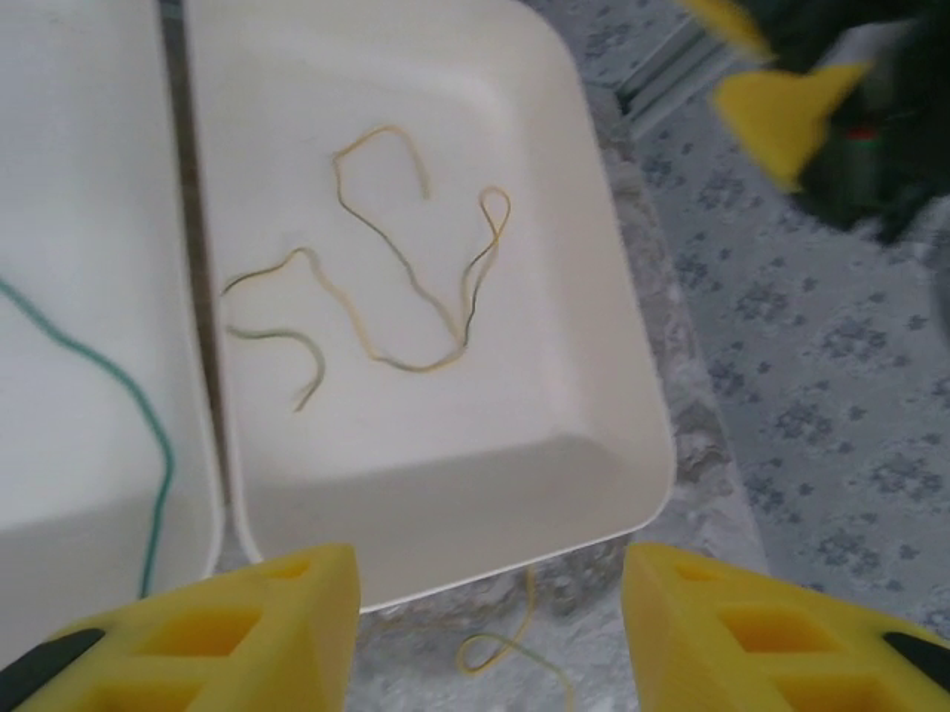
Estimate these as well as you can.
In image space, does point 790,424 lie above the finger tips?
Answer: yes
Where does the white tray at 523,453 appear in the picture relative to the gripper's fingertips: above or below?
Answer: above
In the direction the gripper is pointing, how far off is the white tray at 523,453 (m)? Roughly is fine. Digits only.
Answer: 0.26
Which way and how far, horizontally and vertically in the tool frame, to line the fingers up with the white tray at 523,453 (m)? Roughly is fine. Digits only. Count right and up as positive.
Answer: 0.02, -0.16
